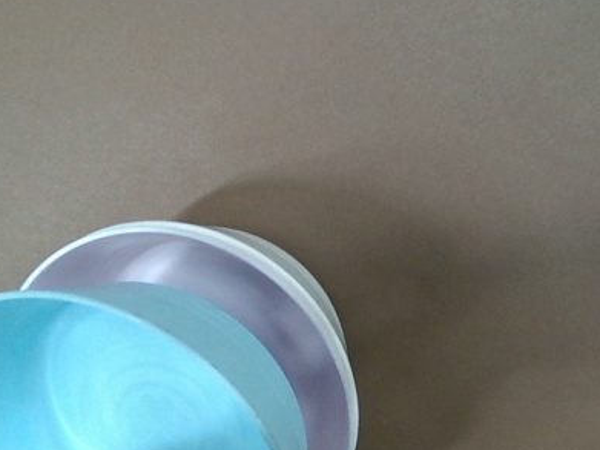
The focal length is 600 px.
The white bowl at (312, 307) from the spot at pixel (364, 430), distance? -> 5.7 centimeters.
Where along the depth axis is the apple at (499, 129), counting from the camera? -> Apple not found.
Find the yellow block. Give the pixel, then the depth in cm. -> Not in the image.
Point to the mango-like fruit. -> Mango-like fruit not visible.
